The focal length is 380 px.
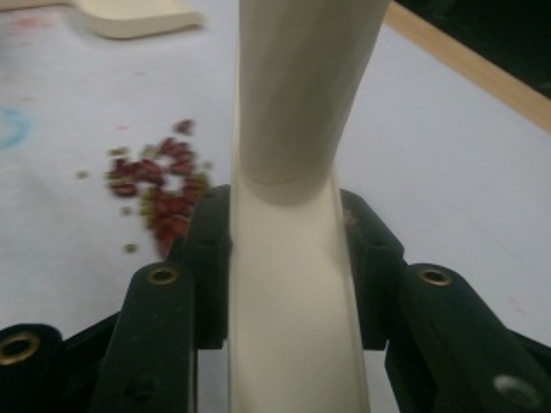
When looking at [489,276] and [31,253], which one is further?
[489,276]

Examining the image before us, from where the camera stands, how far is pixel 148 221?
213 millimetres

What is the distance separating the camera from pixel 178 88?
0.941 ft

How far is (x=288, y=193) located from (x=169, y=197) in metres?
0.145

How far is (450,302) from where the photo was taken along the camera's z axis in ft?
0.220

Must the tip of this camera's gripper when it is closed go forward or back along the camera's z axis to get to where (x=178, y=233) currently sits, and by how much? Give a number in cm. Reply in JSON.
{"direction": "forward", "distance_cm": 9.8}

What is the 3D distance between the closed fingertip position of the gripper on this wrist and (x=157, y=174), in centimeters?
14.5

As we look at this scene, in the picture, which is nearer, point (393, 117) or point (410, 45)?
point (393, 117)

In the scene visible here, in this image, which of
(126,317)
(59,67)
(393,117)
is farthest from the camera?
(393,117)

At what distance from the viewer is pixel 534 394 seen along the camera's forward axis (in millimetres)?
50

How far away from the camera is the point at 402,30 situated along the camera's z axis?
442 millimetres

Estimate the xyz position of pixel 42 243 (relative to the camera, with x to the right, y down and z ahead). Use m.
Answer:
(-0.126, 0.020, 0.192)

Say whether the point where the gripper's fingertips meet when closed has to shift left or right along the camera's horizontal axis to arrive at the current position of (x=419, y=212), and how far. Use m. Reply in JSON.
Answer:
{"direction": "right", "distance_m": 0.097}

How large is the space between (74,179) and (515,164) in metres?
0.328

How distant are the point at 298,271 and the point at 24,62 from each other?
0.983ft

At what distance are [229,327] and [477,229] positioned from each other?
0.236 metres

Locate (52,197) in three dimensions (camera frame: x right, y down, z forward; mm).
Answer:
(-131, -6, 209)

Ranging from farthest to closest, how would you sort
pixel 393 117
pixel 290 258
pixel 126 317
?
pixel 393 117 → pixel 290 258 → pixel 126 317

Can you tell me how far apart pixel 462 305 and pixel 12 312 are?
19.1 cm

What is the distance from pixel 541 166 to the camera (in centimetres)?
31.7

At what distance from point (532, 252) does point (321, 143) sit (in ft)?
0.780

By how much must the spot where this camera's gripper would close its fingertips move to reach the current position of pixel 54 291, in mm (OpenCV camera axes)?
(-111, 36, 66)

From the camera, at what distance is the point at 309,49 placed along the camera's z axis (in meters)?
0.068

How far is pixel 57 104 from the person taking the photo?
9.96 inches

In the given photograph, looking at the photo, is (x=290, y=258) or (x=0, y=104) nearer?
(x=290, y=258)

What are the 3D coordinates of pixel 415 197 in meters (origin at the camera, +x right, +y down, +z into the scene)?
(0.097, -0.007, 0.269)

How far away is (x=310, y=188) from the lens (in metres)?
0.098
